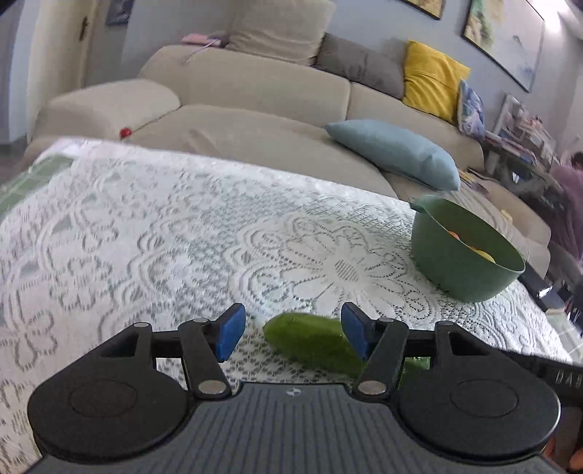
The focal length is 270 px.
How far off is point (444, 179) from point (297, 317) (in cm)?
72.8

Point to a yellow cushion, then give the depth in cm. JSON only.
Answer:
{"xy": [433, 80], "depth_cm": 114.6}

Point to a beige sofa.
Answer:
[254, 109]

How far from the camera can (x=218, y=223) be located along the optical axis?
0.321 m

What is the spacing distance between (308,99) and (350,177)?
2.262ft

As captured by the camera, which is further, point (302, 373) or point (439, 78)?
point (439, 78)

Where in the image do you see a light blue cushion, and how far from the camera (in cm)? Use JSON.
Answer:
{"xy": [396, 153], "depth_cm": 74.1}

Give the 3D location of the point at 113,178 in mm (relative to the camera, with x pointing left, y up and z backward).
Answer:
(273, 99, -341)

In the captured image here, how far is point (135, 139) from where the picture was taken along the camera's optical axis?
0.539 meters

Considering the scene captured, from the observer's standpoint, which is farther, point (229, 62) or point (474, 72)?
point (474, 72)

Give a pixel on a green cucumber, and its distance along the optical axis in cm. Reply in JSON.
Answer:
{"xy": [313, 341], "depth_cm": 18.4}

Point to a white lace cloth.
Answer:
(182, 237)

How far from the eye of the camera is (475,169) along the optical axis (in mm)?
1369

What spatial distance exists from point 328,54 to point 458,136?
2.866ft

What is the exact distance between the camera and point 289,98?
1094mm

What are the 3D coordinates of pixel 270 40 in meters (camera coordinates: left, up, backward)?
(0.104, 0.951, -1.011)

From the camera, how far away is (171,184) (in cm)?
37.0

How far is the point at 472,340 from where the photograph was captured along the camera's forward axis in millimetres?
74

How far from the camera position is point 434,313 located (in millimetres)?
287

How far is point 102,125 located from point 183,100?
2.007ft

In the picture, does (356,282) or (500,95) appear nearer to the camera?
(356,282)

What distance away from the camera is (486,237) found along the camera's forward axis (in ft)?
1.275
